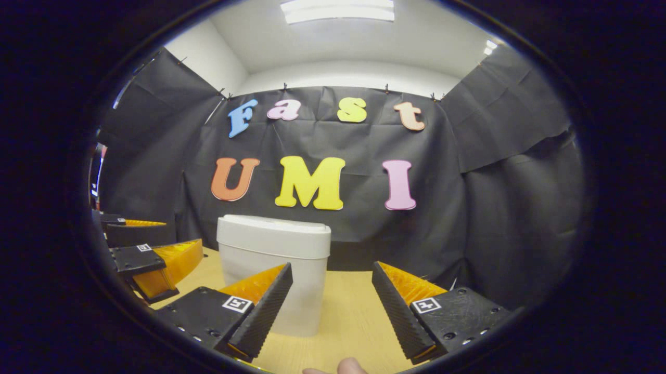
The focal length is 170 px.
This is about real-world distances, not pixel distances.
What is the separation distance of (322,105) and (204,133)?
0.931 m

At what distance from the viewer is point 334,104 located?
3.150 ft

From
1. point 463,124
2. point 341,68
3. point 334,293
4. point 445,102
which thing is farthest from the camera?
point 341,68

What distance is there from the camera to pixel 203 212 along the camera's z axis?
2.549ft

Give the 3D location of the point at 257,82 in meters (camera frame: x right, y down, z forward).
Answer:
(-1.004, -1.612, 1.512)

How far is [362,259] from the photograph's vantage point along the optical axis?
29.44 inches

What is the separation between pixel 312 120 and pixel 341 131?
20.6 cm

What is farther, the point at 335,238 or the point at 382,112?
the point at 382,112

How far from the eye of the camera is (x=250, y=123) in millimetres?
929

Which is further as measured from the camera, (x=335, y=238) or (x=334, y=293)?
(x=335, y=238)

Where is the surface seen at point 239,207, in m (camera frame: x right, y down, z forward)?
(-0.525, 0.095, 0.797)

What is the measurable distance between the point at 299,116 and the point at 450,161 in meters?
0.984

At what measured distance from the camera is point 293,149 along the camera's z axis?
2.850 ft

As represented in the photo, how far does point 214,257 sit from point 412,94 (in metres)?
1.743

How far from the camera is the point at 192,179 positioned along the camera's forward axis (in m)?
0.795

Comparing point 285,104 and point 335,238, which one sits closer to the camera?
point 335,238

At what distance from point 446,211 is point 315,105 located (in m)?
1.091

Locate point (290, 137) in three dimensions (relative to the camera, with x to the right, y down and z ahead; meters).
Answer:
(-0.258, -0.357, 0.884)

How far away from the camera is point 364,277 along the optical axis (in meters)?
0.653

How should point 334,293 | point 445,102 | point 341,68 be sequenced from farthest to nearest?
point 341,68 → point 445,102 → point 334,293

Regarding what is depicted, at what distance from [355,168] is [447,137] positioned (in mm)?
654

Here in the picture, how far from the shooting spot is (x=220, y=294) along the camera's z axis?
0.208 ft

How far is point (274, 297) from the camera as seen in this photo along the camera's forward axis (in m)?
0.092
